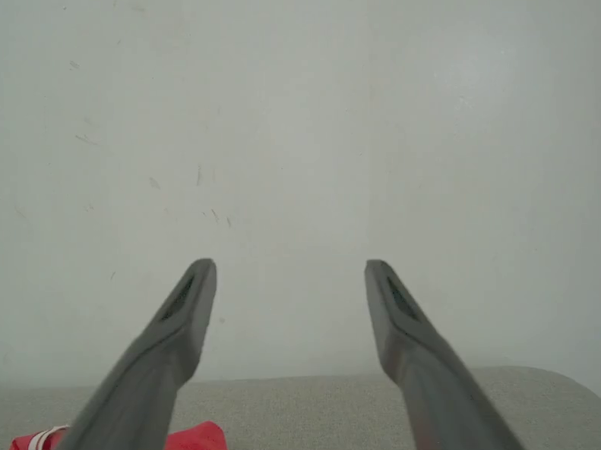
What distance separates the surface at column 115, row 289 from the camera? The depth is 54.9 centimeters.
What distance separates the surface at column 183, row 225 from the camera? The depth is 52.9 centimeters.
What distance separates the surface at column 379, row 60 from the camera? The depth is 48.6 centimeters.
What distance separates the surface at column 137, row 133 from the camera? The depth is 50.0 centimeters.
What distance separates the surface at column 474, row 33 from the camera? The depth is 48.0 centimeters.
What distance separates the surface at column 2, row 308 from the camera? The depth is 55.3 centimeters.
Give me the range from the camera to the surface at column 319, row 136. 50.6 centimeters or so.
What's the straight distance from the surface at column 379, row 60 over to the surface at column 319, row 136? They're about 12.4 centimeters apart.
